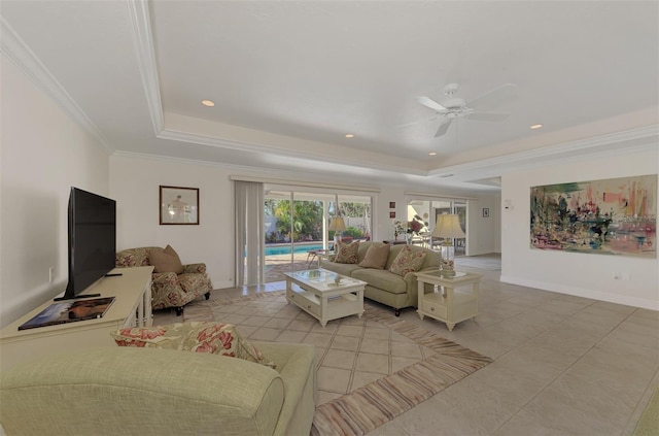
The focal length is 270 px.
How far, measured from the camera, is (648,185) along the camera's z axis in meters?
3.85

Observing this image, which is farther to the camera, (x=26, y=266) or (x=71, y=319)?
(x=26, y=266)

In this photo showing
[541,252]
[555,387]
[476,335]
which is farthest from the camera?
[541,252]

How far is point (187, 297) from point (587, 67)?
16.3 feet

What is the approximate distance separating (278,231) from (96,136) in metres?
3.53

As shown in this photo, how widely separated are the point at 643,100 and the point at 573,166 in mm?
1859

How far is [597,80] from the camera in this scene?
2502 millimetres

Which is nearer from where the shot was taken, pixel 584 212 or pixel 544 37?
pixel 544 37

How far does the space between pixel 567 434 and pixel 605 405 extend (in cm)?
54

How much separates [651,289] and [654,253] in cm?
52

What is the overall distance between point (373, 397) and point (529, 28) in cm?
278

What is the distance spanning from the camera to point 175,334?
111 centimetres

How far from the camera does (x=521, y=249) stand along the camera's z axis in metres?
5.25

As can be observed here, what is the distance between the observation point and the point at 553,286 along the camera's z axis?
4773 mm

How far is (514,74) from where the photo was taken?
7.80 feet

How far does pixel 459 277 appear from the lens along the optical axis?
3.19 m

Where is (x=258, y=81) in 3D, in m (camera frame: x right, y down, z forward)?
(-0.66, -1.27, 2.49)

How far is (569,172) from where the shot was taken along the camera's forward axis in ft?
15.1

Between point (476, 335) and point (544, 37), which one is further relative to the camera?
point (476, 335)

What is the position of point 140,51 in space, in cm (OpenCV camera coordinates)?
(-120, -106, 170)

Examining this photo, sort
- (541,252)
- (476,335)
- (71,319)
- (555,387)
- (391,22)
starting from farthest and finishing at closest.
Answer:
1. (541,252)
2. (476,335)
3. (555,387)
4. (391,22)
5. (71,319)

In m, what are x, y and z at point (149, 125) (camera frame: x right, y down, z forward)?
(-1.96, -1.01, 2.91)

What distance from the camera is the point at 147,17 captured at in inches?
60.4
